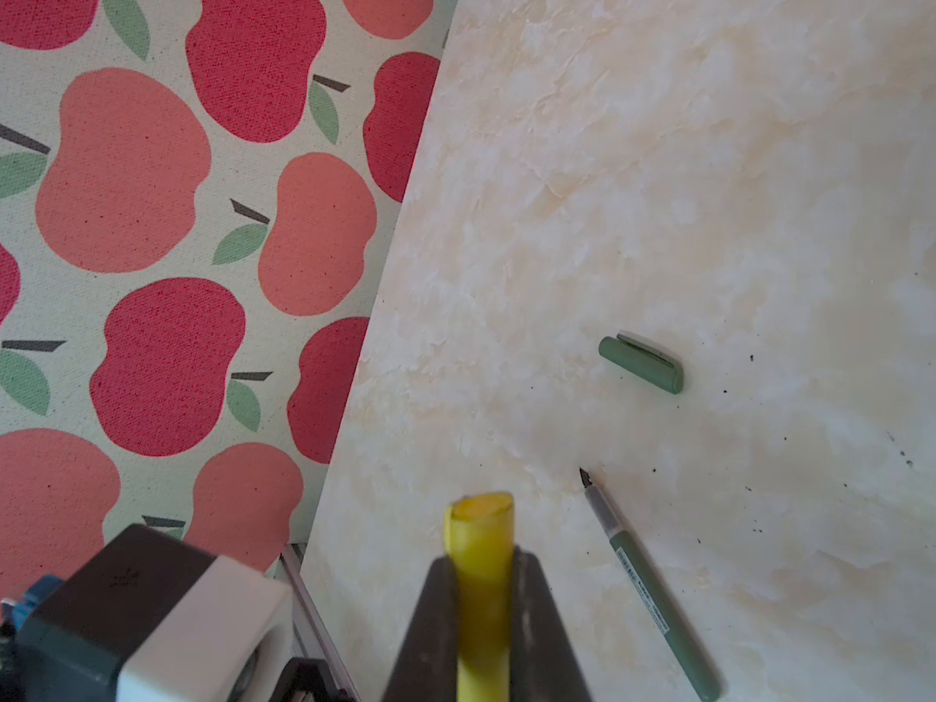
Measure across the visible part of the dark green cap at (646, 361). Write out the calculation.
Actual size ≈ 5.5 cm
Edges: (603, 339), (683, 381)
Apparent size = sqrt((683 - 603)^2 + (381 - 339)^2) = 90 px
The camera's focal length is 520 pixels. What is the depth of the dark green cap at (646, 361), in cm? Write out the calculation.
Depth = focal length * actual size / apparent size = 520 * 5.5 / 90 = 31.8 cm
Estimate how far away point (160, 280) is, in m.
0.548
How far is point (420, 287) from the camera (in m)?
0.550
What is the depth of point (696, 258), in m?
0.309
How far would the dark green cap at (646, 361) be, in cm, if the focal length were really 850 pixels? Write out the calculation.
Depth = focal length * actual size / apparent size = 850 * 5.5 / 90 = 51.9 cm
